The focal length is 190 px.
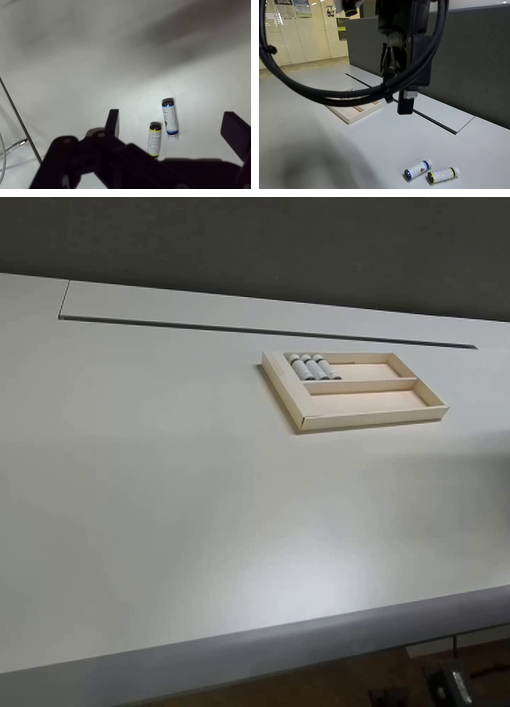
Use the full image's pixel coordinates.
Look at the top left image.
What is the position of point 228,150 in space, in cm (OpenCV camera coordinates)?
(20.8, 11.3, 37.8)

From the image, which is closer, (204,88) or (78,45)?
(204,88)

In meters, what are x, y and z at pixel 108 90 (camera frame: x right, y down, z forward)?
(-0.035, -0.009, 0.405)

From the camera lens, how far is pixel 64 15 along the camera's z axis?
397 millimetres

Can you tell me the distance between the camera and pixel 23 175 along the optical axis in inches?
20.01

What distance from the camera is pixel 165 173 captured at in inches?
2.93

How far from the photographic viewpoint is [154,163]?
0.277ft

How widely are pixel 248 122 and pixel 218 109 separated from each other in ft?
0.199

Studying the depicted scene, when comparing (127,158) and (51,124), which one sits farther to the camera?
(51,124)

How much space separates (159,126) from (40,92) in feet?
0.902

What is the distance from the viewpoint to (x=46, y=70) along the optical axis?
1.408 feet

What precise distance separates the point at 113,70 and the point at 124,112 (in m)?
0.091

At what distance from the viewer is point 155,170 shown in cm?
7.9

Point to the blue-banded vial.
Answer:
[170,119]

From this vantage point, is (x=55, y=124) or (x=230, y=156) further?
(x=55, y=124)

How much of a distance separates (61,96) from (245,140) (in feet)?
1.257

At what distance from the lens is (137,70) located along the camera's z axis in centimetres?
38.4

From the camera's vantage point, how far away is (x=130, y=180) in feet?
0.316
